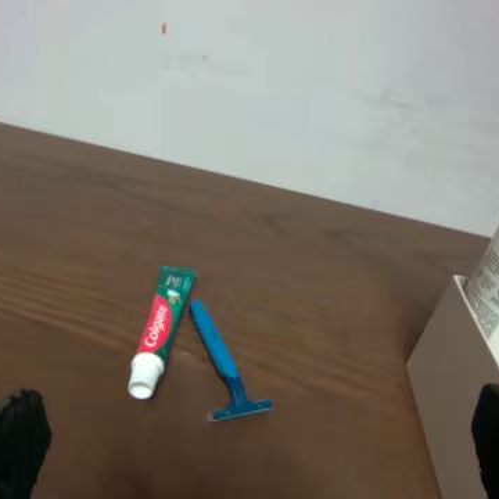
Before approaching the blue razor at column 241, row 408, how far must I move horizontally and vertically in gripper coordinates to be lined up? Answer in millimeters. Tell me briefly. You'd move 5 mm left and 148 mm down.
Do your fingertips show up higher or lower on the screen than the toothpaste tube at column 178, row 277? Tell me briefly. In the frame, the fingertips appear lower than the toothpaste tube at column 178, row 277.
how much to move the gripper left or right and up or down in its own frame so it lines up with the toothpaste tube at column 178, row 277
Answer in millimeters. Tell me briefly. Move 63 mm left and 119 mm down.
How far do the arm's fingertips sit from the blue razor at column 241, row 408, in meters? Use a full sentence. The blue razor at column 241, row 408 lies roughly 0.208 m from the fingertips.
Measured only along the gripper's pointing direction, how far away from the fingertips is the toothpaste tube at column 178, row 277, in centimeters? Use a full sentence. For the fingertips to be even with the toothpaste tube at column 178, row 277, the arm must advance 26.7 cm.
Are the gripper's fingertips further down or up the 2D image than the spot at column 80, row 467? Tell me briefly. In the 2D image, the gripper's fingertips appear further up.
